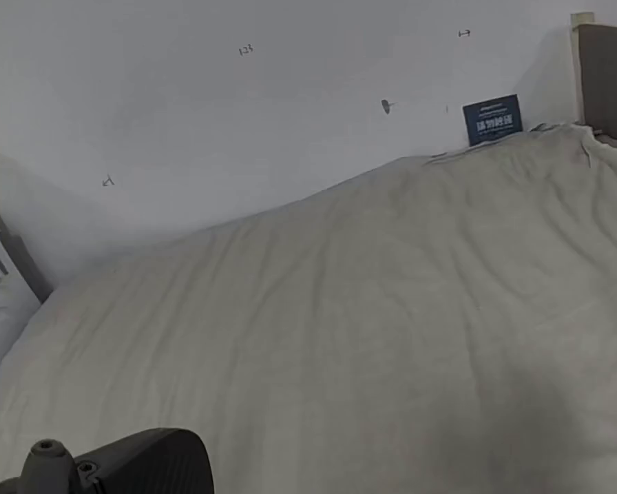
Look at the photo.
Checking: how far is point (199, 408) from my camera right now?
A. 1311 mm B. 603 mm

B. 603 mm

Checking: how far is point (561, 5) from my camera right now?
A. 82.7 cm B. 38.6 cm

A. 82.7 cm

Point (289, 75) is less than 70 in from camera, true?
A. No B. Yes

B. Yes

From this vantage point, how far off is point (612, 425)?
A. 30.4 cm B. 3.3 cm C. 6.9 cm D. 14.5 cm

A. 30.4 cm

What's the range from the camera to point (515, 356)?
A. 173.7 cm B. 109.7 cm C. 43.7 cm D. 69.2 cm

C. 43.7 cm

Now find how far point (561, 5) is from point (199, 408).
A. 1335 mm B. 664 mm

A. 1335 mm

